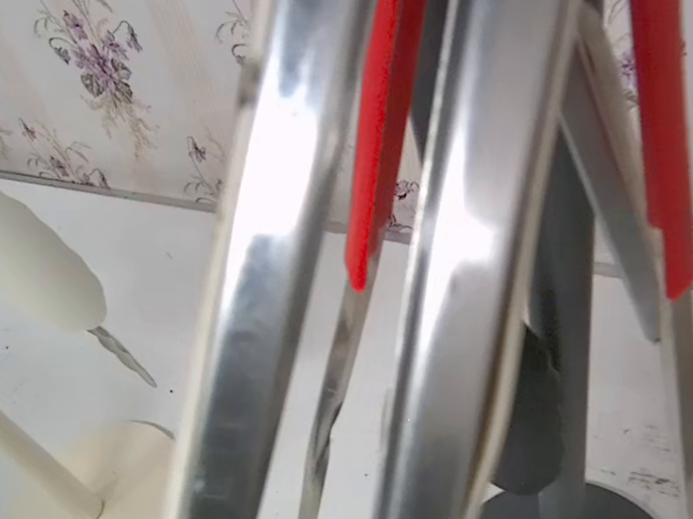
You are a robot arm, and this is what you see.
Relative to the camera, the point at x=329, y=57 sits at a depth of 7.7 centimeters.
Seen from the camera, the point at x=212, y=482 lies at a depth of 8.1 centimeters.
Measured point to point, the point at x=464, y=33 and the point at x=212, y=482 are 5.6 centimeters apart.
